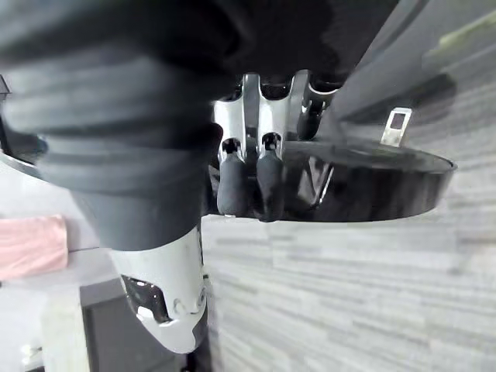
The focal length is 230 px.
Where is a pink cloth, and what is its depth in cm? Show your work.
Position in the image: (33, 243)
Edge pixels: (30, 219), (34, 274)
Apparent span = √((34 - 30)² + (274 - 219)²) = 55 px
Real span ≈ 27.5 cm
Distance = focal length · real span / apparent span = 230 · 27.5 / 55 = 115.0 cm
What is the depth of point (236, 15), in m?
0.04
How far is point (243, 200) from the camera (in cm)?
8.7
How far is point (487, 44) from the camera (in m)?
0.37
